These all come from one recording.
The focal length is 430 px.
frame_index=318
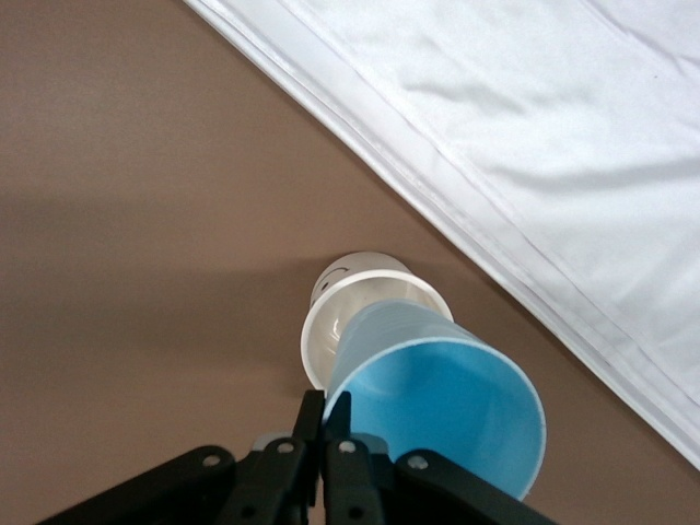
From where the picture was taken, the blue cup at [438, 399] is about 20.0 cm away.
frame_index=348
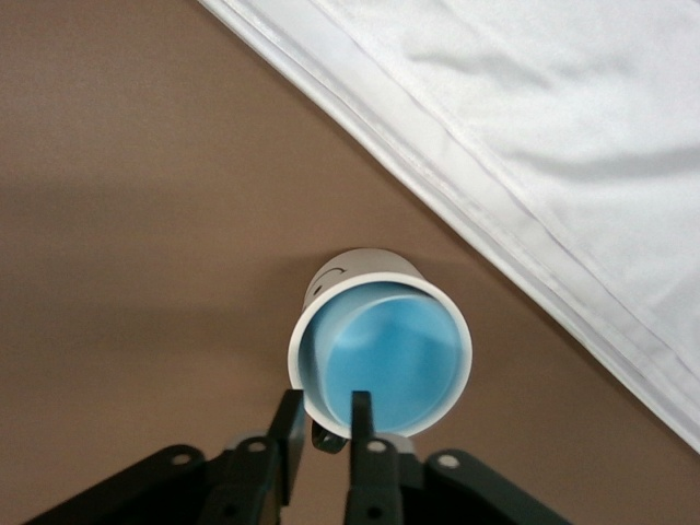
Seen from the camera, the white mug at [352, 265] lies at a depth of 23.9 cm.
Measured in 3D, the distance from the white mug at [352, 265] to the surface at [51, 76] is 21.2 cm.
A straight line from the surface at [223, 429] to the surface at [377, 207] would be 19.3 cm long.
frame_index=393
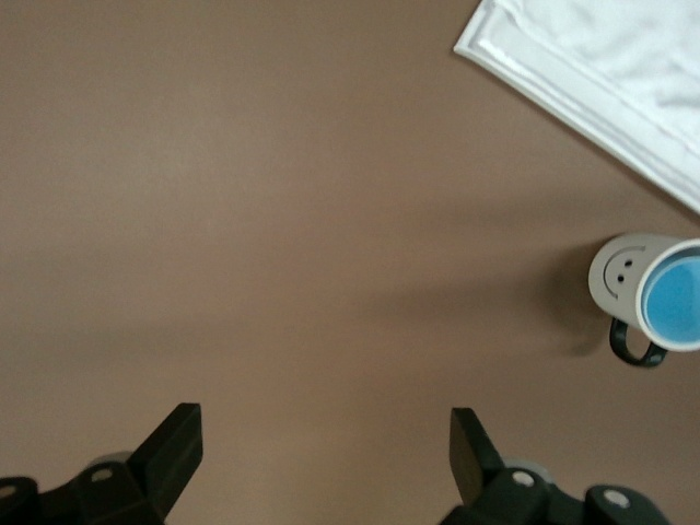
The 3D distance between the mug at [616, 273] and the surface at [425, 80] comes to 27.9 cm.
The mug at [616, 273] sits 43.3 cm from the camera.
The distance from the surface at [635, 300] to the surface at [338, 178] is 31.4 cm.
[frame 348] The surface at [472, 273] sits 29.7 cm from the camera.
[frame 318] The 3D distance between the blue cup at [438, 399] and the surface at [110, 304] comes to 24.1 cm.
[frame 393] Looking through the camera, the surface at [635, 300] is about 39.9 cm away.
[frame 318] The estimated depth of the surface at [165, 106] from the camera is 28.1 cm.
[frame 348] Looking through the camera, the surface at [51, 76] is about 24.9 cm away.
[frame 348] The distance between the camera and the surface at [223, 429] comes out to 30.6 cm.
